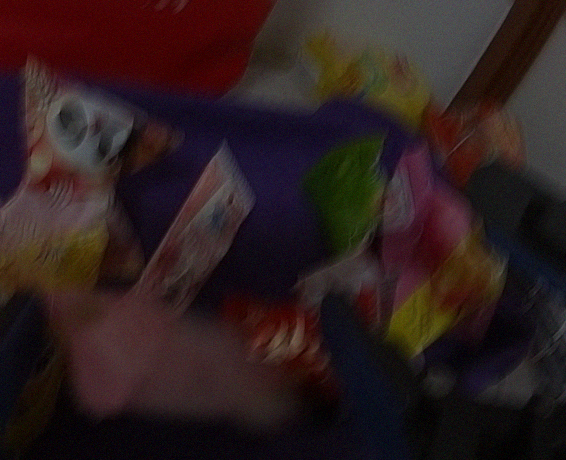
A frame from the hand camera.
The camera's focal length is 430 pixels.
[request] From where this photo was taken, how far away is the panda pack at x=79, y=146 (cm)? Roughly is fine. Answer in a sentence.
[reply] Measured from the camera, the panda pack at x=79, y=146 is 14 cm away.
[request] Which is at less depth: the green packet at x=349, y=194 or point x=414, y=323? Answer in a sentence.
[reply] Between the green packet at x=349, y=194 and point x=414, y=323, the one closer to the camera is point x=414, y=323.
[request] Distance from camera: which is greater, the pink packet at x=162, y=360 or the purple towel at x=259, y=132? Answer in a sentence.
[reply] Of the pink packet at x=162, y=360 and the purple towel at x=259, y=132, the more remote from the camera is the purple towel.
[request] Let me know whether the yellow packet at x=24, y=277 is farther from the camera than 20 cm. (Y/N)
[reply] N
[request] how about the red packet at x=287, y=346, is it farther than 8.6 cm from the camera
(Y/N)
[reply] Y
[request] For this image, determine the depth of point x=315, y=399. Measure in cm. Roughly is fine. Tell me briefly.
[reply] Point x=315, y=399 lies at roughly 18 cm from the camera.
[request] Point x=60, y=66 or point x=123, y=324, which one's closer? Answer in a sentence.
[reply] Between point x=123, y=324 and point x=60, y=66, the one more in the foreground is point x=123, y=324.
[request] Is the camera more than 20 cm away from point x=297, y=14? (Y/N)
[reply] Y
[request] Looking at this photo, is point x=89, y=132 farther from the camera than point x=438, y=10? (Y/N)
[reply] N
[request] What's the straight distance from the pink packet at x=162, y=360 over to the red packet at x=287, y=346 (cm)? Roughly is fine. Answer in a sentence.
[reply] Between the pink packet at x=162, y=360 and the red packet at x=287, y=346, the distance is 6 cm.
